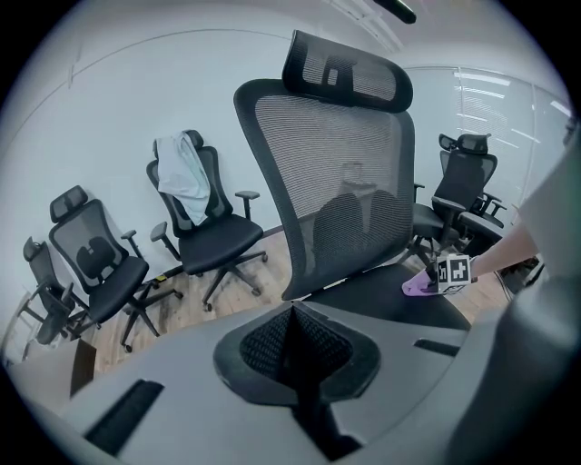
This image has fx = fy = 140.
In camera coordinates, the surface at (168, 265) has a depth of 41.8 in.
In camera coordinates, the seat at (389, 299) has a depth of 14.0 in.
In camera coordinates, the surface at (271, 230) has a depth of 58.4 in.
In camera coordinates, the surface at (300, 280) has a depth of 12.0 in.
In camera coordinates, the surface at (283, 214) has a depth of 10.2 in.
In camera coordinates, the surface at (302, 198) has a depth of 10.5 in.
